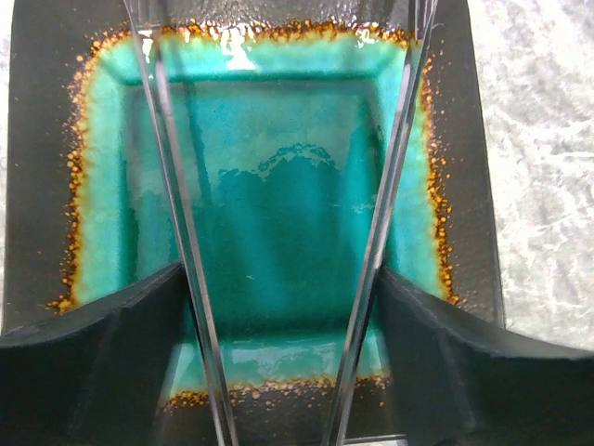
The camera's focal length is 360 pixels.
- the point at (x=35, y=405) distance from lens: 6.2 cm
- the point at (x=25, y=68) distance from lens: 15.6 cm
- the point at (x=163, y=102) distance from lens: 17.1 cm
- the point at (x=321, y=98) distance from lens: 17.7 cm
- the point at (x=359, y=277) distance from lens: 16.7 cm
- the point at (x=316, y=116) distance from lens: 17.6 cm
